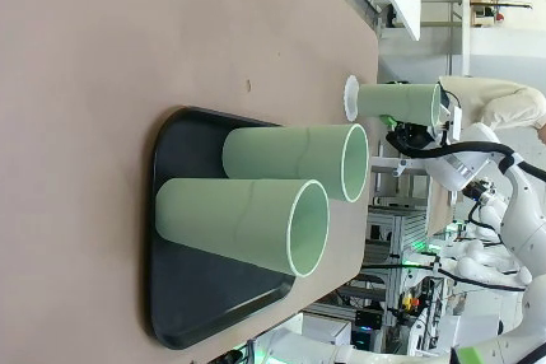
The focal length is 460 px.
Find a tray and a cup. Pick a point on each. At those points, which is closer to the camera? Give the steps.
Tray: pixel (199, 292), depth ≈ 52.3 cm
Cup: pixel (267, 224), depth ≈ 37.3 cm
Compare the depths: 37.3 < 52.3
Closer to the camera: cup
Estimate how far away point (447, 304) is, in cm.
327.7
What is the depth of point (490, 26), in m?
3.828
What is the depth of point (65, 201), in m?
0.338
